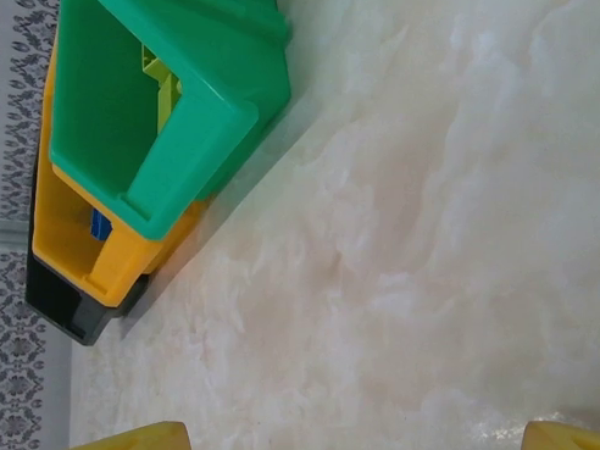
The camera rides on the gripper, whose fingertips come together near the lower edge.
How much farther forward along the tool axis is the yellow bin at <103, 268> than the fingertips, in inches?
8.6 inches

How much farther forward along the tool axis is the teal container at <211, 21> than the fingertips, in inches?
5.6 inches

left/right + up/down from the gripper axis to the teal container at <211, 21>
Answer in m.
Left: 0.056 meters, up: 0.077 meters

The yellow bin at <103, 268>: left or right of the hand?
Left

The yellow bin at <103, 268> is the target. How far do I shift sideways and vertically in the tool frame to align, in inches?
Left: 6.6 inches, down: 2.7 inches

